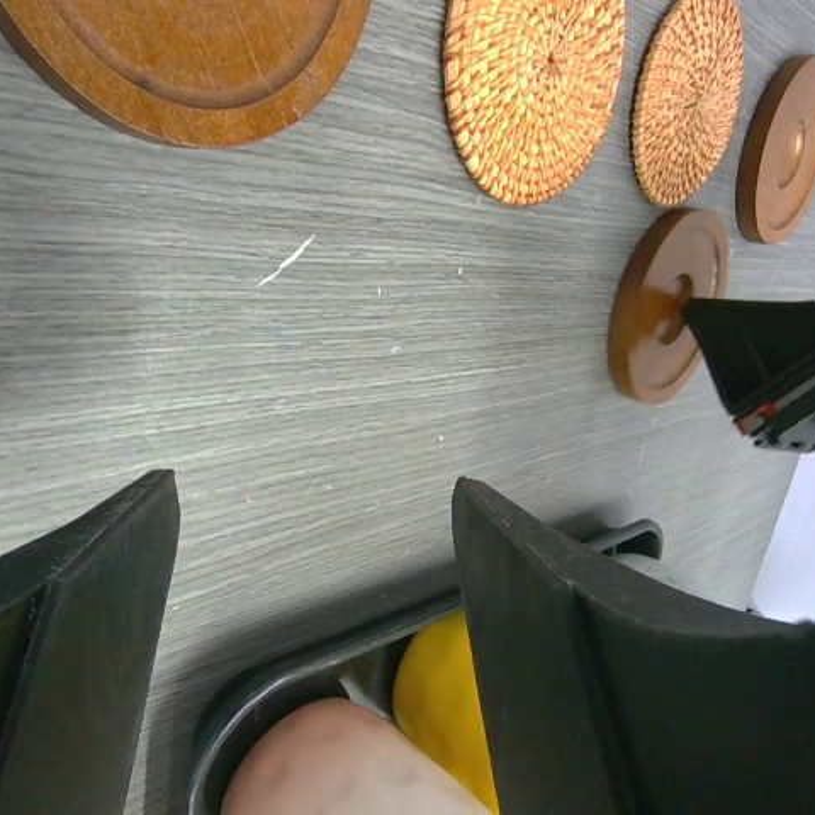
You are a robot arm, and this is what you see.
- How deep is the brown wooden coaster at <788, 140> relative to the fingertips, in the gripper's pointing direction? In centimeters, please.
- It's 30 centimeters.
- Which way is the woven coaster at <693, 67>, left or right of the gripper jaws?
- Pretty sure it's right.
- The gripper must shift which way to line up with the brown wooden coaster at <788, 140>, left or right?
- That's right.
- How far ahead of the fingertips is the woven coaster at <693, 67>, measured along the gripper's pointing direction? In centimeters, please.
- That'd be 24 centimeters.
